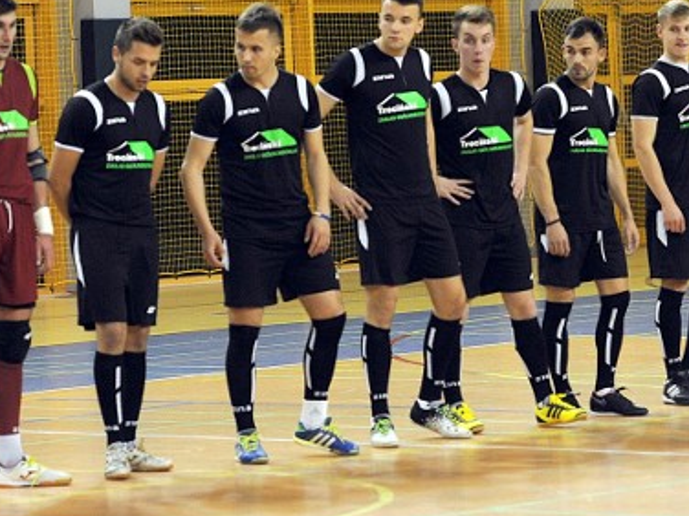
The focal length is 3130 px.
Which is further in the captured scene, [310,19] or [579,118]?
[310,19]

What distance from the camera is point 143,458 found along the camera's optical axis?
13.7 m

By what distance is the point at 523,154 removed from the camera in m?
15.3

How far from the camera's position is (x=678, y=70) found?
53.4 ft

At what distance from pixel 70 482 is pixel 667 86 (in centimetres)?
446

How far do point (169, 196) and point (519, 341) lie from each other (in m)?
17.4

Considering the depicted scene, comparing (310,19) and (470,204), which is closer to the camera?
(470,204)

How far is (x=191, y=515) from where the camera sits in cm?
1183

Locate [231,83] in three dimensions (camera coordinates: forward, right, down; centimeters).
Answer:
(1397, -50, -78)

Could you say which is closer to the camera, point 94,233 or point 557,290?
point 94,233

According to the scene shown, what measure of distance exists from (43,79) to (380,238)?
17682 mm

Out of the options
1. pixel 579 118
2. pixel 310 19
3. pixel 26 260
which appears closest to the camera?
pixel 26 260

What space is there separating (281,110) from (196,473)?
1661 millimetres

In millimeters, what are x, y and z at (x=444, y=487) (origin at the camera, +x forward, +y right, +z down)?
(12457, 397, 915)

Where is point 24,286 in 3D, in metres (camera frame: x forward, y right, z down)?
(13.06, -1.33, 0.12)

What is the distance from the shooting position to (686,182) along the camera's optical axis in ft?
53.2

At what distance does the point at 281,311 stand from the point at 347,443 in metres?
13.1

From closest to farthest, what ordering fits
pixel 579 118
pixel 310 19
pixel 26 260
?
pixel 26 260 → pixel 579 118 → pixel 310 19

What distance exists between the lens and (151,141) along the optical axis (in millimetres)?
13601

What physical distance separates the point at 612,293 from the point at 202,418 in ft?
7.67

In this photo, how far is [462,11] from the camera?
15.0m

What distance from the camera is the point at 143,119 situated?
44.4 feet

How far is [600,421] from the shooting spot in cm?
1540
